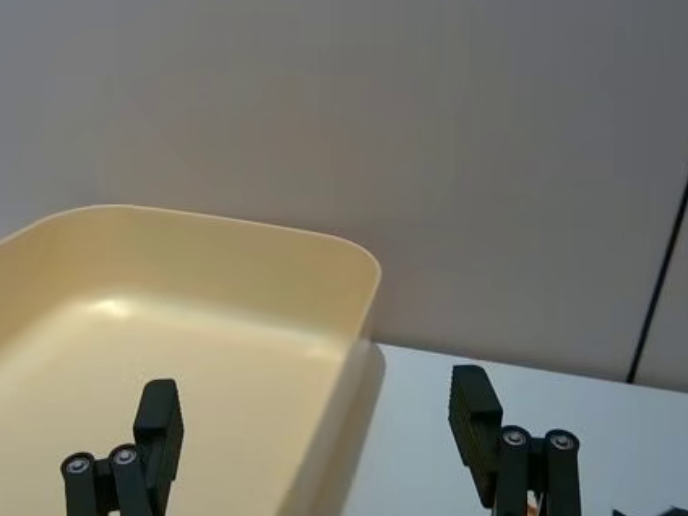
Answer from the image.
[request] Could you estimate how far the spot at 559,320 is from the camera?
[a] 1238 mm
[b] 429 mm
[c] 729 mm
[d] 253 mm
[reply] b
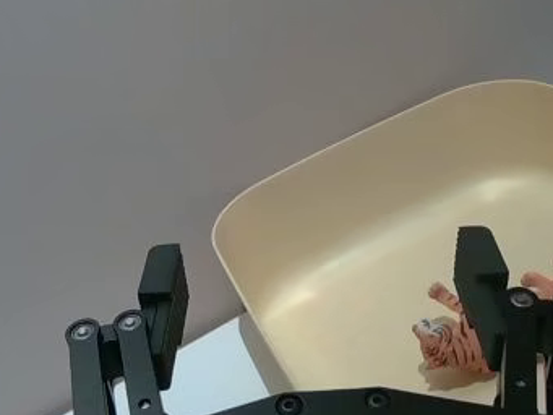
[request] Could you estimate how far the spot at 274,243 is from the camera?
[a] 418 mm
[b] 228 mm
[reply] a
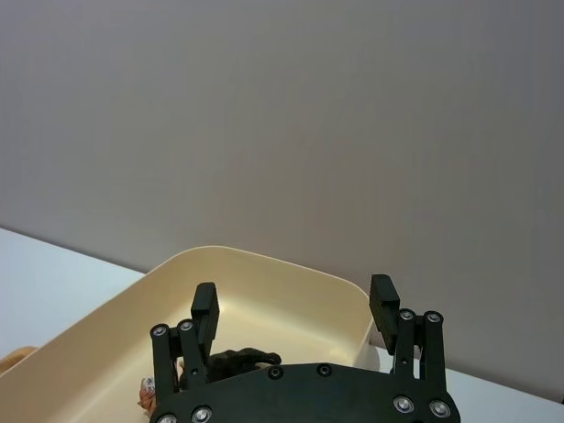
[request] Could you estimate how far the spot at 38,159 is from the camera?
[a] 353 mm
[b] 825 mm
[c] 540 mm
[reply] c
